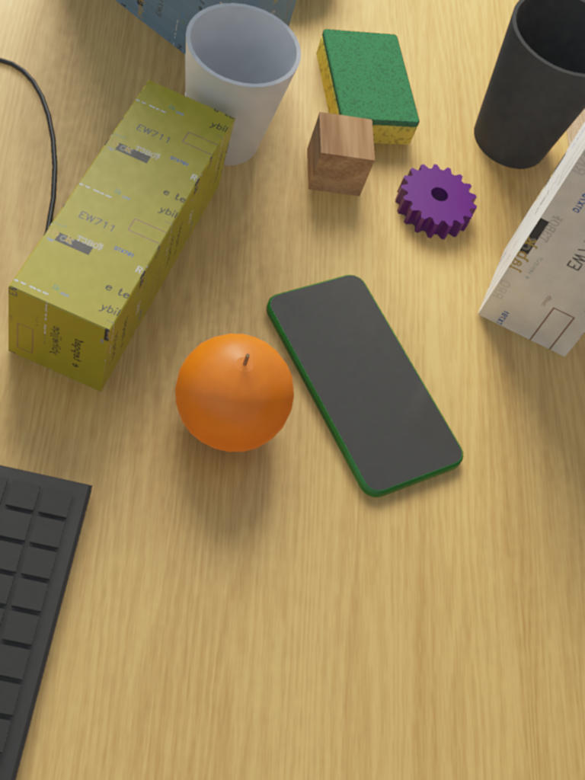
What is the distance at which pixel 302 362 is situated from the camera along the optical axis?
0.728 m

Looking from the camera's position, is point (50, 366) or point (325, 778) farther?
point (50, 366)

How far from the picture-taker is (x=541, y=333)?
0.781 meters

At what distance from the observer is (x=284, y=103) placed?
2.816ft

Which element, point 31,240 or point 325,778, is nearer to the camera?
point 325,778

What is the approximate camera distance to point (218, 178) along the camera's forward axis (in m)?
0.786

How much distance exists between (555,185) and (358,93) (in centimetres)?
20.8

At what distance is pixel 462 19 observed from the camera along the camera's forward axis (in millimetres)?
958

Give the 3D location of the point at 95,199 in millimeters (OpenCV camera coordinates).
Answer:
(-122, -118, 679)

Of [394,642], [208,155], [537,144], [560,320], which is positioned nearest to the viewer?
[394,642]

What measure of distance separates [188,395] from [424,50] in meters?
0.437

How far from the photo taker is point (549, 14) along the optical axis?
83.4 centimetres

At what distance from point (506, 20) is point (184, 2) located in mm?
310

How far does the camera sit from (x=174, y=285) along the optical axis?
74.7 cm

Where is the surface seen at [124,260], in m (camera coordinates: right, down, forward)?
(-0.101, -0.078, 0.660)

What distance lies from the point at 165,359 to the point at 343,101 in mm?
263

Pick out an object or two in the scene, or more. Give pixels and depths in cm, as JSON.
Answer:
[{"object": "phone", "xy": [364, 385], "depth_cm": 73.0}, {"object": "sponge", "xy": [369, 82], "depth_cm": 85.2}]

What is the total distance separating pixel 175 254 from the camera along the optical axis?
74.4cm
